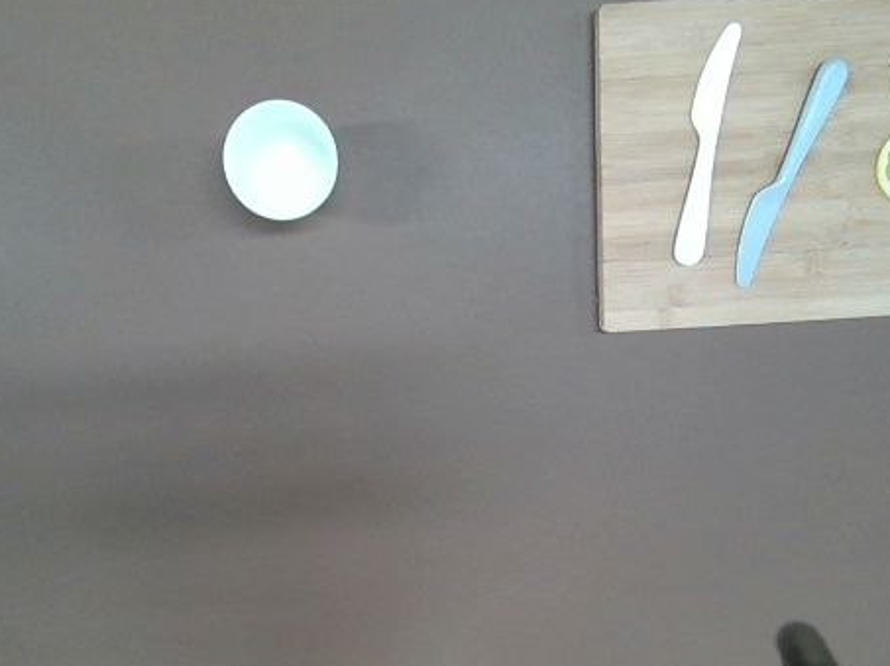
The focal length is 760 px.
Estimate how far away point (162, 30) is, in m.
0.56
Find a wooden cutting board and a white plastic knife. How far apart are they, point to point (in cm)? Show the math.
Wooden cutting board: pixel (847, 252), depth ≈ 59.0 cm
White plastic knife: pixel (712, 89), depth ≈ 55.7 cm
Difference across the image ≈ 16.3 cm
Depth difference = 59.0 − 55.7 = 3.3 cm
Straight-line distance = √(difference across the image² + depth difference²) = √(16.3² + 3.3²) = 16.6 cm
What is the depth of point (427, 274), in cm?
60.2
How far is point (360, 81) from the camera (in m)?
0.57
